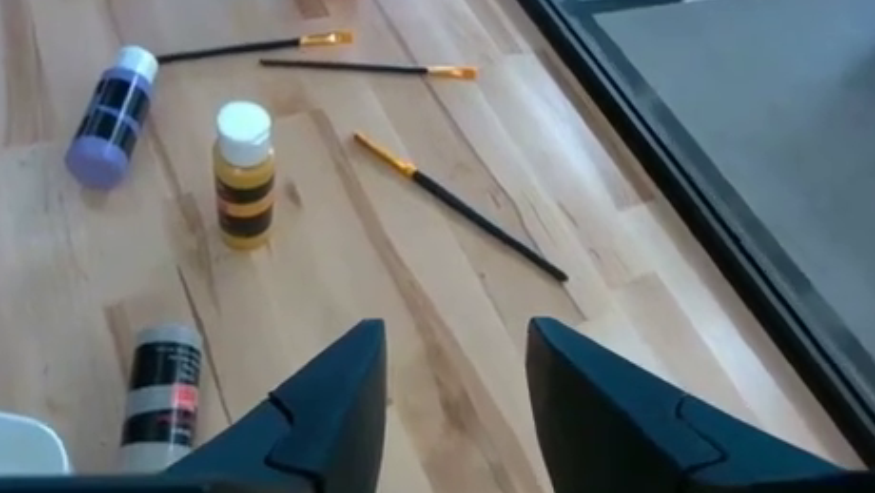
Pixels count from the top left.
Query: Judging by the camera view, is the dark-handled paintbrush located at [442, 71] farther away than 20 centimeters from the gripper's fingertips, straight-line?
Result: Yes
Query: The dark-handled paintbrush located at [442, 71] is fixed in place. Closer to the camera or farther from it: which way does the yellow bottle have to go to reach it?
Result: farther
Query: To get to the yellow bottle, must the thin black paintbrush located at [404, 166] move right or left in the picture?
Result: left
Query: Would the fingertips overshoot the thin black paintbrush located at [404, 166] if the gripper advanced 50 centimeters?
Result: Yes
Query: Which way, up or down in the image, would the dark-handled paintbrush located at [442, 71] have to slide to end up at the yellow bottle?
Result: down
